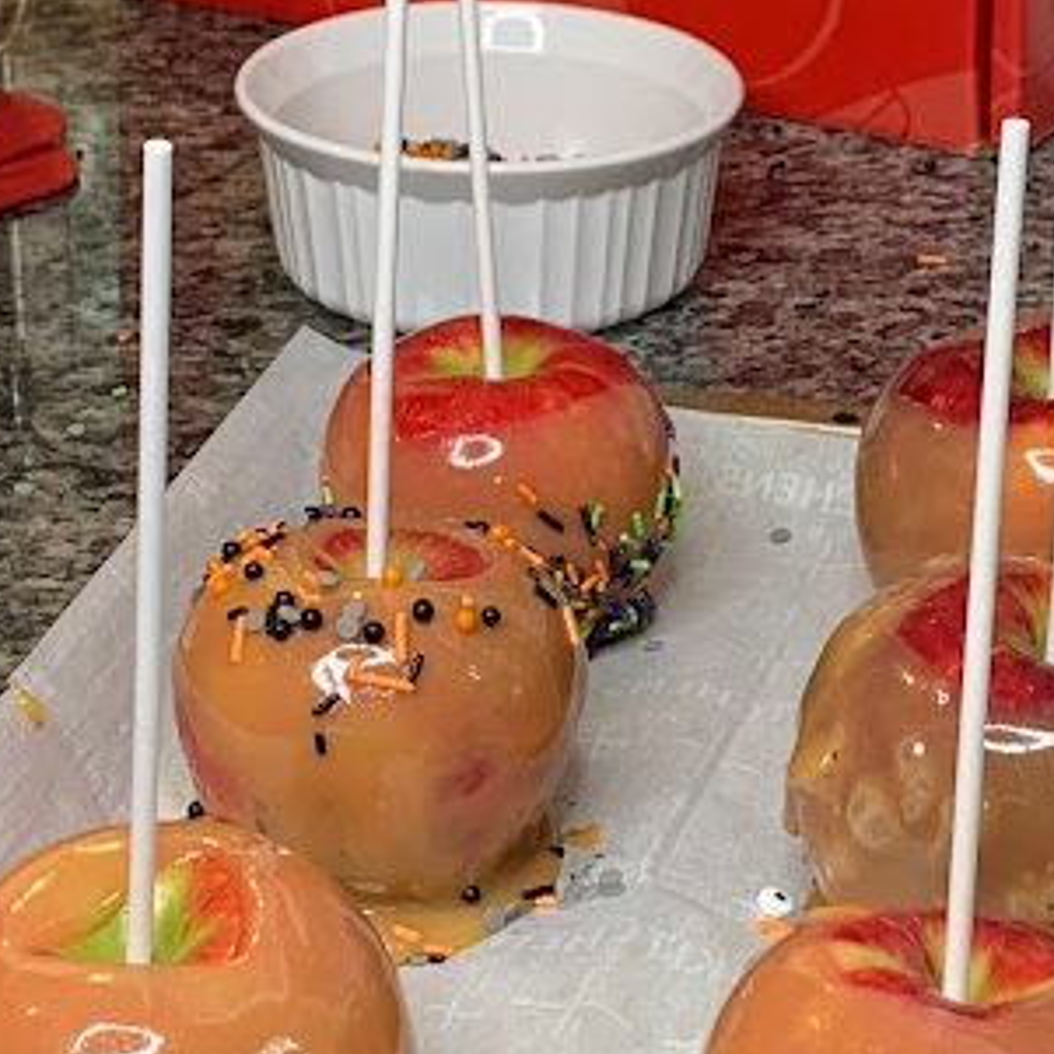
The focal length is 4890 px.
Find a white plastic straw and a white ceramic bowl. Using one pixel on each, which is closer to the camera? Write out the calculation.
White plastic straw: at (985, 558), depth ~ 71.6 cm
White ceramic bowl: at (555, 173), depth ~ 107.5 cm
Compare the depths: 71.6 < 107.5
Closer: white plastic straw
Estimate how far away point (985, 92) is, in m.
1.205
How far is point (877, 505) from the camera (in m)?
0.955
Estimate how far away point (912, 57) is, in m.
1.204
